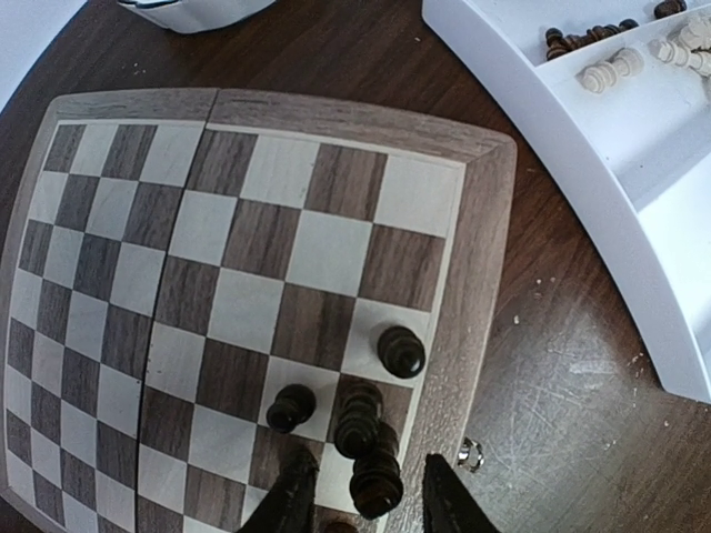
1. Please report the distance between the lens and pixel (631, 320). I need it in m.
0.163 m from the camera.
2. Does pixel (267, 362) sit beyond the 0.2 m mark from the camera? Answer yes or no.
no
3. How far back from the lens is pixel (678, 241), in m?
It's roughly 0.160 m from the lens.
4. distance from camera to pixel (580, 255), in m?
It's 0.168 m away.
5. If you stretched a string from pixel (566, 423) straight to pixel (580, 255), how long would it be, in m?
Around 0.085 m, point to point.
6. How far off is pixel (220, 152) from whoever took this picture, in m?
Maybe 0.156 m.
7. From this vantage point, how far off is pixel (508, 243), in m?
Close to 0.170 m.
